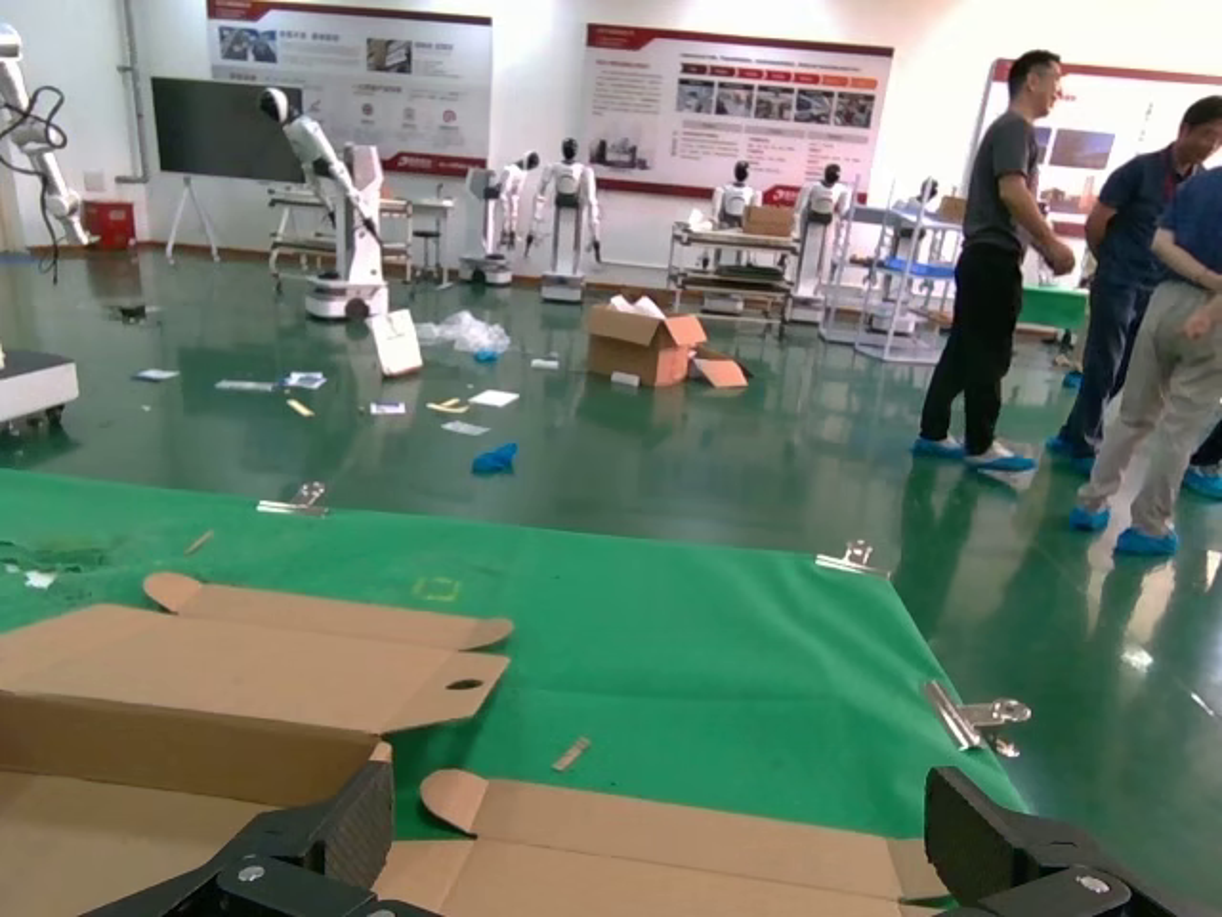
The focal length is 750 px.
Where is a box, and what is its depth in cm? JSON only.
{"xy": [646, 348], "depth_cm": 429.1}
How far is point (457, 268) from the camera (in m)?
6.13
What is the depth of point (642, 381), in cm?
438.0
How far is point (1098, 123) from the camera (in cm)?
516.2
